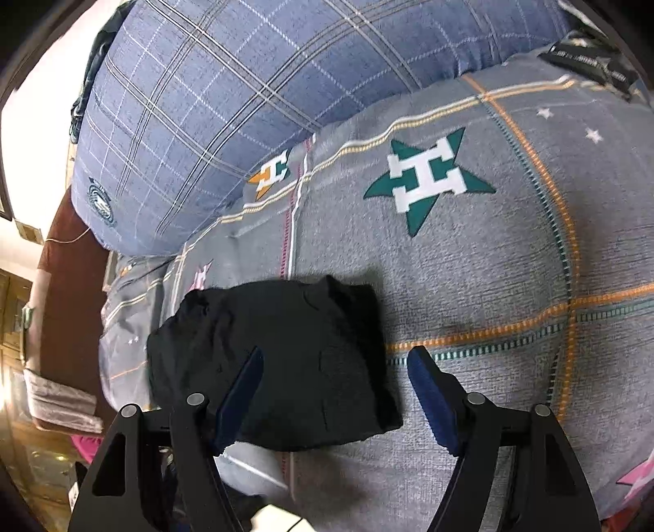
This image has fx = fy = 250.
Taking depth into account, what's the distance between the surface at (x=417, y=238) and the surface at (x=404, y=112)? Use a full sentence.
The distance of the surface at (x=417, y=238) from the surface at (x=404, y=112) is about 15.3 cm.

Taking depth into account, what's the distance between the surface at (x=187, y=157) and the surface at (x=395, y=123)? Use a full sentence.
The distance of the surface at (x=187, y=157) from the surface at (x=395, y=123) is about 35.0 cm.

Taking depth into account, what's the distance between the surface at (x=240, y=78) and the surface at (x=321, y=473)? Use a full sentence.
The distance of the surface at (x=240, y=78) from the surface at (x=321, y=473) is about 45.5 cm.

